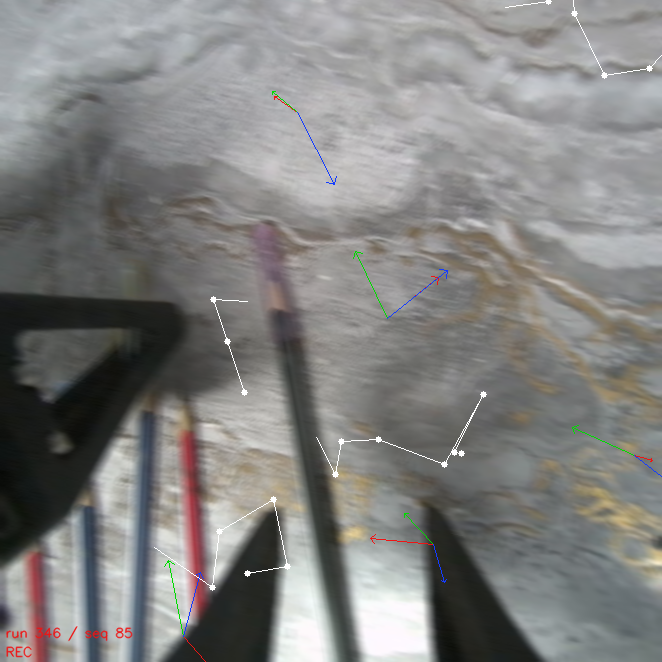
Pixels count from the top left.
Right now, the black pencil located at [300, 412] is 0.05 m from the gripper tips.
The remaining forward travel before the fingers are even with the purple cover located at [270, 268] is 0.09 m.
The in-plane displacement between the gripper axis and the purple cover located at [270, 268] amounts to 0.04 m left and 0.04 m up.
